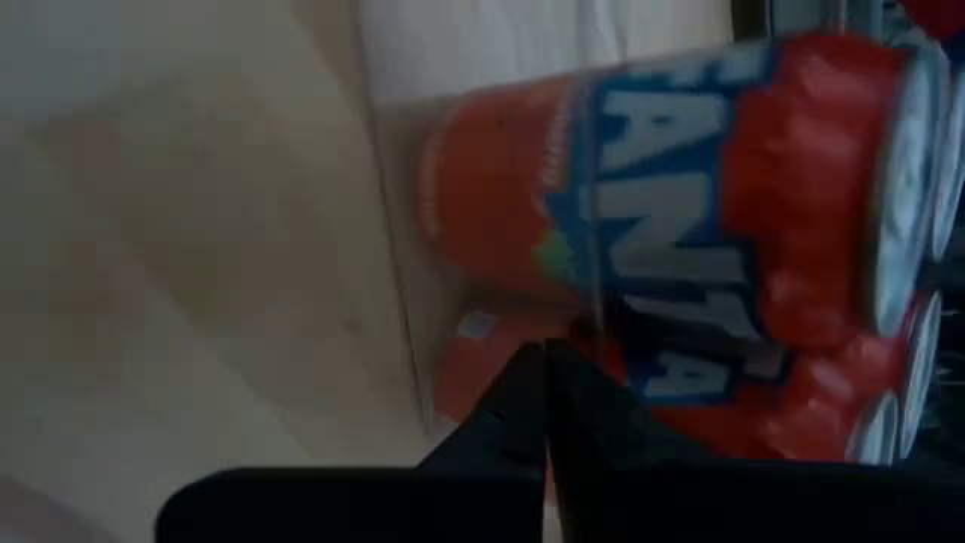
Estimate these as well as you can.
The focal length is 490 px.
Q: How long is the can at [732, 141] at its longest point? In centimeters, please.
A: 11.5
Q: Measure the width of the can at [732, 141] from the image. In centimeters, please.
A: 5.5
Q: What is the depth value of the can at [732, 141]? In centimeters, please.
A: 9.0
